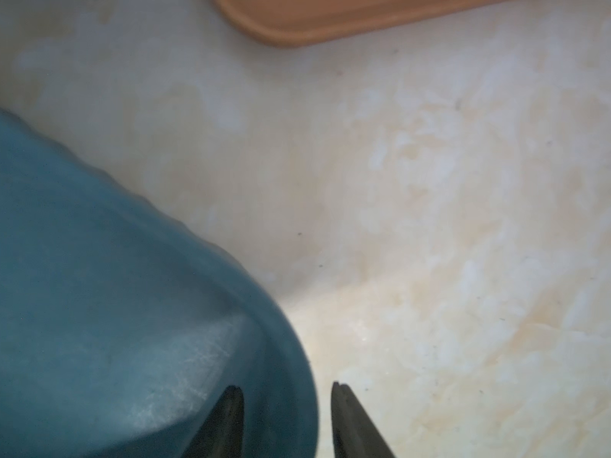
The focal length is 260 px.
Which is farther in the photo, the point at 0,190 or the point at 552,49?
the point at 552,49

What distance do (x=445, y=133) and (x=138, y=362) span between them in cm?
17.7

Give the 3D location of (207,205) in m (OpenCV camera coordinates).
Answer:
(-0.044, -0.009, 0.111)

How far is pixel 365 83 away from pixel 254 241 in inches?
3.28

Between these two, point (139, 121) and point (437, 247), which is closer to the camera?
point (139, 121)

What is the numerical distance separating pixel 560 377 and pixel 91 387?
0.888 feet

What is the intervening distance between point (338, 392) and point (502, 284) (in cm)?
12.4

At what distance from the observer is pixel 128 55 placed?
9.9 centimetres

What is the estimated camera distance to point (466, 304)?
0.490 feet

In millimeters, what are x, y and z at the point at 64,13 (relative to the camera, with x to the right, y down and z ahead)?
(-89, -74, 93)

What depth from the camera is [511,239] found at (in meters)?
0.15

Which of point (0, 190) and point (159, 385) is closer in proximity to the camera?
point (0, 190)

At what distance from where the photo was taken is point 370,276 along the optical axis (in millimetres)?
134

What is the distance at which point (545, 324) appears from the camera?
0.16 meters

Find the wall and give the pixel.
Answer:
(284,357)

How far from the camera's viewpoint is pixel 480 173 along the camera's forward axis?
14.1cm

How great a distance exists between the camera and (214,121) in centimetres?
10.8

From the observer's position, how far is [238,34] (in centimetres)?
10.7
